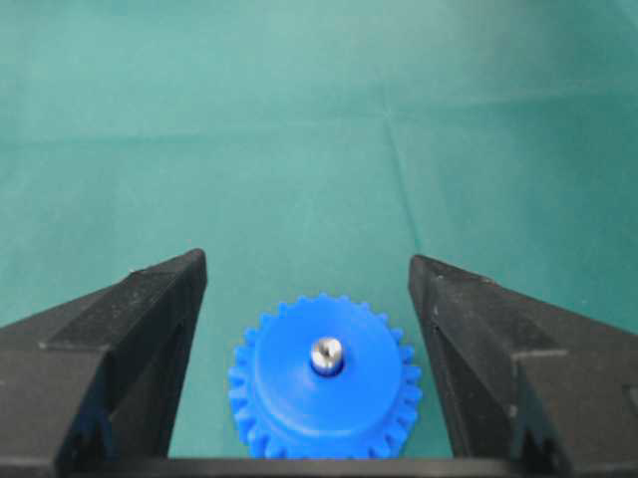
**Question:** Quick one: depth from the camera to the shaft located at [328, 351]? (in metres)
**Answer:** 0.251 metres

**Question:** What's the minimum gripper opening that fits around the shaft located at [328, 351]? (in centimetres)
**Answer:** 1.3 centimetres

